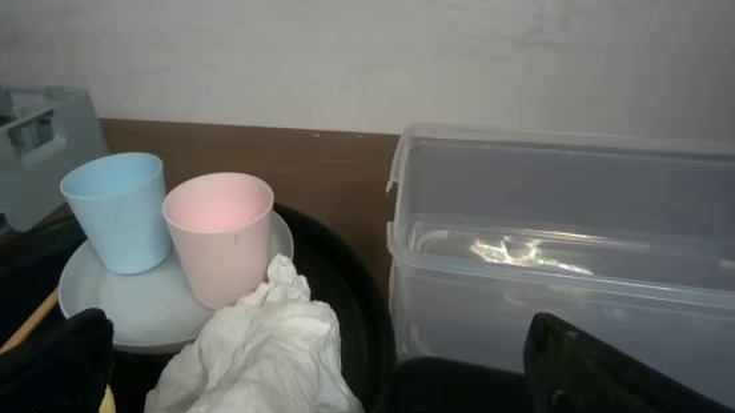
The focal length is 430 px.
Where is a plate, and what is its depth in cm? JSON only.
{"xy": [149, 304], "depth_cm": 33.6}
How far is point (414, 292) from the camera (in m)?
0.236
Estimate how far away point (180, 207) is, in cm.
31.2
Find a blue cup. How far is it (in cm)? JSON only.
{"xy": [111, 215], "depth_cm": 32.3}
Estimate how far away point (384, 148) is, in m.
0.580
